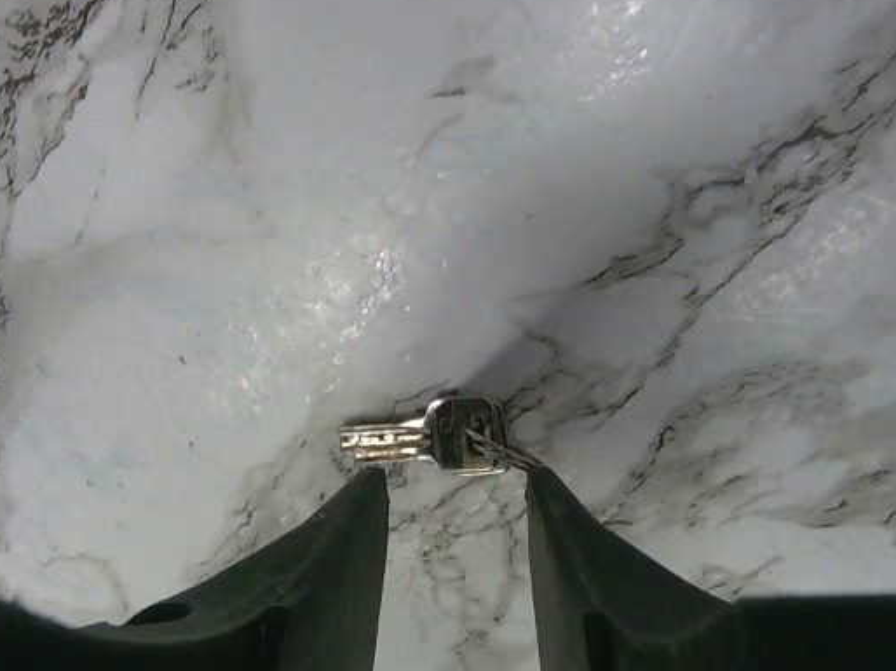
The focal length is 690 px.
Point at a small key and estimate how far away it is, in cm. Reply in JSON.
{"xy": [438, 436], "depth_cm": 16.6}
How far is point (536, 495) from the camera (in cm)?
12.9
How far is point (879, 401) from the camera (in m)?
0.147
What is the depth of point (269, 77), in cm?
14.5
